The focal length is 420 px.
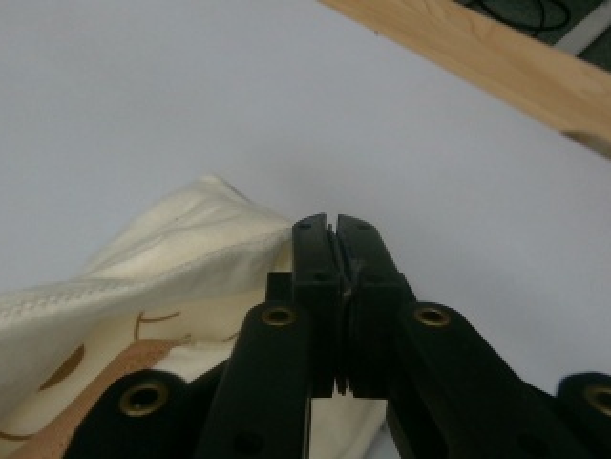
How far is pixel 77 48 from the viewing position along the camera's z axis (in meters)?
0.272

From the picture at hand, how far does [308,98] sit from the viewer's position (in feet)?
0.807

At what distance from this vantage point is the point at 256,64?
0.262 metres

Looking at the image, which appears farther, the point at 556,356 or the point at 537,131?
the point at 537,131

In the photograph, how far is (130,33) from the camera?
0.281 meters

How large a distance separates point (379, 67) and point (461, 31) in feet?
0.336

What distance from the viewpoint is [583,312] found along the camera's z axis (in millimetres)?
183

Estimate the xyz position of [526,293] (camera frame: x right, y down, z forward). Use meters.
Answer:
(0.098, 0.028, 0.187)

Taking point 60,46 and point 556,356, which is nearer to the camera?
point 556,356

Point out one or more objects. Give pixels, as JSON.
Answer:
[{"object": "cream cloth", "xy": [174, 251]}]

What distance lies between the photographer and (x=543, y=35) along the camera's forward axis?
1.300 meters

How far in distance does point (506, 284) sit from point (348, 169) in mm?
93

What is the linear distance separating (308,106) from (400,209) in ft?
0.277

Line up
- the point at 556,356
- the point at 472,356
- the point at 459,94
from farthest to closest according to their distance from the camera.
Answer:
the point at 459,94, the point at 556,356, the point at 472,356

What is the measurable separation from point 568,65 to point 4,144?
1.203 feet

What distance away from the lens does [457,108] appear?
0.244 m

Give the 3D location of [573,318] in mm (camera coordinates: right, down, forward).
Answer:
(115, 38, 182)

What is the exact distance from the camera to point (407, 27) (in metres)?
0.318
